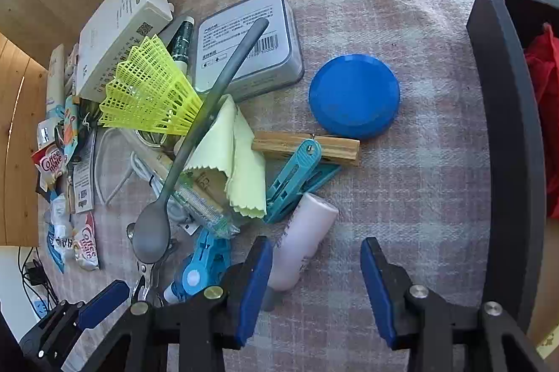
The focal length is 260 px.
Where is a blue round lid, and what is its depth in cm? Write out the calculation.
Pixel: (354, 102)
Edge pixels: (309, 88), (400, 103)
Apparent span = √((400 − 309)² + (103 − 88)²) = 92 px
Physical span ≈ 4.9 cm
Distance from the camera = focal length × physical span ÷ apparent span = 260 × 4.9 ÷ 92 = 13.8 cm
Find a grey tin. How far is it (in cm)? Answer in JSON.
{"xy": [279, 67], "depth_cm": 13.3}
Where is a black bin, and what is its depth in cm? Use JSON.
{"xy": [508, 130], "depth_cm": 9.4}
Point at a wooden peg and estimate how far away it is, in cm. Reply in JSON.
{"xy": [342, 150], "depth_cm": 12.7}
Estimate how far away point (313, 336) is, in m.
0.135
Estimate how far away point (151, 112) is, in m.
0.118
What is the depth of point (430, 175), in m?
0.128
